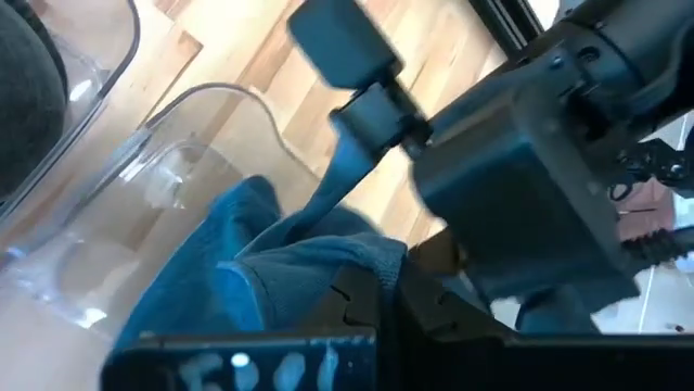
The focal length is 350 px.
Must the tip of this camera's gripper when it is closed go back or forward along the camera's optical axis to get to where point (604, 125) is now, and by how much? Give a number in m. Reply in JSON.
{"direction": "forward", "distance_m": 0.033}

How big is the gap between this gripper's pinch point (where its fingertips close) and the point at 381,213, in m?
0.281

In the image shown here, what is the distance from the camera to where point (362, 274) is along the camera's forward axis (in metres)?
0.083

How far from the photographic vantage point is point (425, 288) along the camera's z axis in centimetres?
7.5

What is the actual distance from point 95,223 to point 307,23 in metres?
0.206

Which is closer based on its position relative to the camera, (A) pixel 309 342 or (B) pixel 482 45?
(A) pixel 309 342

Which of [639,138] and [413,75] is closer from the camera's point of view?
[639,138]

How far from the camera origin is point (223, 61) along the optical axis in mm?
295

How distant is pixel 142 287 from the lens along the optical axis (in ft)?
0.842

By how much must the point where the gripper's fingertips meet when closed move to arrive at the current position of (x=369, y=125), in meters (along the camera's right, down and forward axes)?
(-0.001, -0.052, 0.050)

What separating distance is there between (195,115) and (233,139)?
0.034 metres

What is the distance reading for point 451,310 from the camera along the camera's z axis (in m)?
0.066

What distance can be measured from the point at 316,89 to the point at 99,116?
18.3 centimetres

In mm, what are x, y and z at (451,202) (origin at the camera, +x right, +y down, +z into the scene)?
(33, 1, 115)

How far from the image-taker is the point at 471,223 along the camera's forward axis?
11.7 cm

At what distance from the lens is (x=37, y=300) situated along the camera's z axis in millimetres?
223

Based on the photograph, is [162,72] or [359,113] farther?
[162,72]

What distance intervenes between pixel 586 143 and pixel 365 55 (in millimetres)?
99

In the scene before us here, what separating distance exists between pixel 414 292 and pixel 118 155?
0.843 ft

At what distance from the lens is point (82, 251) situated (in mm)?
237

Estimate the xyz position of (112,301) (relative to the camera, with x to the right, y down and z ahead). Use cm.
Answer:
(-16.8, 7.2, 24.6)

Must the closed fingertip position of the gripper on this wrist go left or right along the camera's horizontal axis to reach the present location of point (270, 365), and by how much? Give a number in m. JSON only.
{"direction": "left", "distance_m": 0.018}

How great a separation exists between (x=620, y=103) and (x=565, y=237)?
68 mm

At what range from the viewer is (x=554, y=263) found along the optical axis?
0.381 feet

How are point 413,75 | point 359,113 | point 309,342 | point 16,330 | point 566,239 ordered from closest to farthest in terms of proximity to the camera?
point 309,342 < point 566,239 < point 359,113 < point 16,330 < point 413,75

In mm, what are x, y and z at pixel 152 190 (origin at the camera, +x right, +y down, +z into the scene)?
(-148, -6, 262)

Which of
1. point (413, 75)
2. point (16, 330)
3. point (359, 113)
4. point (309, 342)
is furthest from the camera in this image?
point (413, 75)
